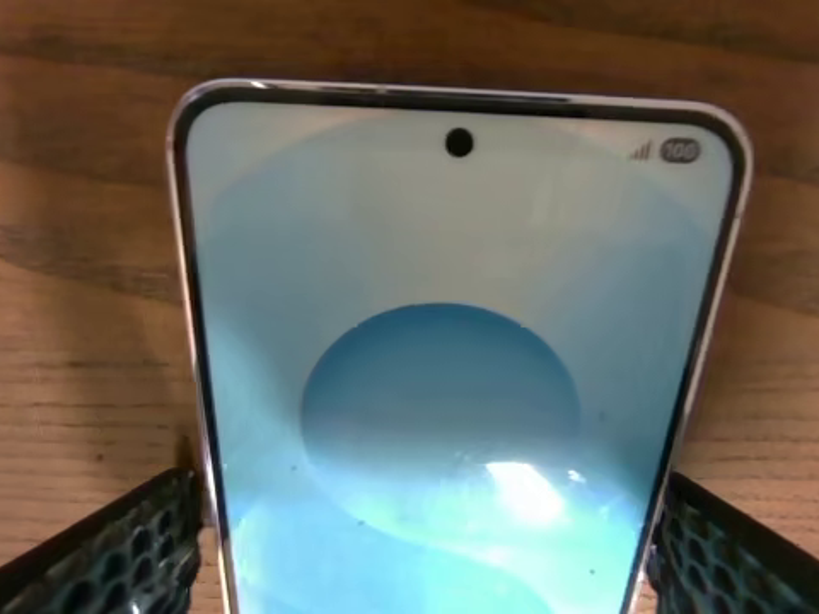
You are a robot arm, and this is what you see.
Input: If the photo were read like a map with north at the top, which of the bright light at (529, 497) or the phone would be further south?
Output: The bright light.
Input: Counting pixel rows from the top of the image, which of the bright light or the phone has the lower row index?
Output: The phone.
